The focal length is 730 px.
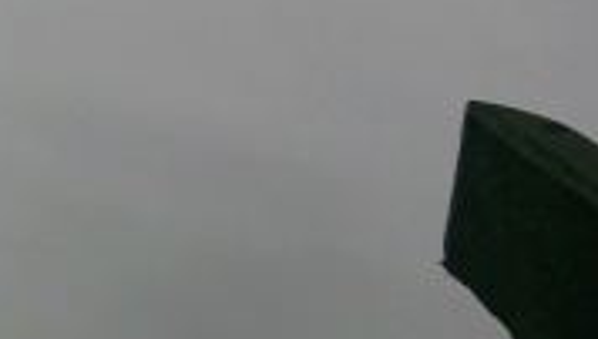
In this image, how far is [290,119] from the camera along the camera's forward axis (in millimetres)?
215

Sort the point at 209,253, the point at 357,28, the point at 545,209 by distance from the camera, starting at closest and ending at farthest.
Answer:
the point at 545,209 → the point at 209,253 → the point at 357,28

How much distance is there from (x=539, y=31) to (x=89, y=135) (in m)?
0.164

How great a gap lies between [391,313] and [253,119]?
64 millimetres

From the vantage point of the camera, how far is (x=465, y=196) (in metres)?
0.107

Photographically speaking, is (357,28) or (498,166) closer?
(498,166)

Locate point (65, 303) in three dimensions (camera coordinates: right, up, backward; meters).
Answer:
(-0.052, -0.031, -0.161)

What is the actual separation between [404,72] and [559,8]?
3.09 inches

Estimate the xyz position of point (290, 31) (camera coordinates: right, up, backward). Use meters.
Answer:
(-0.003, 0.045, -0.239)

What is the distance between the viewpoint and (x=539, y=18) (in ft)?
0.910

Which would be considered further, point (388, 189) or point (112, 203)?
point (388, 189)

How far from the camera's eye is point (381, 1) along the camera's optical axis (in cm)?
26.1

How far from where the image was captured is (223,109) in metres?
0.211

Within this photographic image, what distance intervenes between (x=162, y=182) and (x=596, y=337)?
0.122m

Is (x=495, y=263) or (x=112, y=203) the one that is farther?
(x=112, y=203)

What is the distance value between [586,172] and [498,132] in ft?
0.043

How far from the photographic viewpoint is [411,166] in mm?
217

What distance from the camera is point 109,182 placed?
0.604 ft

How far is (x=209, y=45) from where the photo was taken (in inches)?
8.83

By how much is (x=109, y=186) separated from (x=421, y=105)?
10.1 cm

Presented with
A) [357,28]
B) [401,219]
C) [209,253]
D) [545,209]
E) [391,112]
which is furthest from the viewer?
[357,28]

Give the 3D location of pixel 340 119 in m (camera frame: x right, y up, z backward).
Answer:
(0.011, 0.015, -0.221)

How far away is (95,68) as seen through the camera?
206mm
